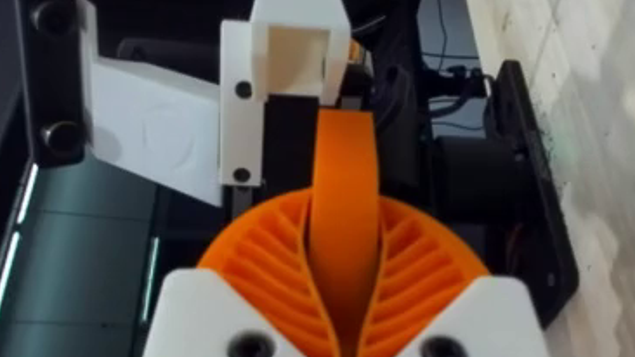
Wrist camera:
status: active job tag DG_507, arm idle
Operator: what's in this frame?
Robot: A wrist or gripper camera view of ribbed orange gripper fingers on white mounts, with white brackets, black hardware and a pale surface behind them.
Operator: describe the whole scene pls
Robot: Two orange ribbed fingers on white mounts come in from the bottom edge, with an orange strip-like piece running up the middle toward a white bracket. Black equipment and cables fill much of the background. There's a pale, wood-like surface on the right and a dark area with bright light strips on the left.
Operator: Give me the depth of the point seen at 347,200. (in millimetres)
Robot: 149 mm
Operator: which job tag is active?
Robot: DG_507
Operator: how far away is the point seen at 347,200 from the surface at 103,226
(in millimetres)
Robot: 3422 mm
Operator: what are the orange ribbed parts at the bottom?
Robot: They look like the gripper's own flexible fingers.
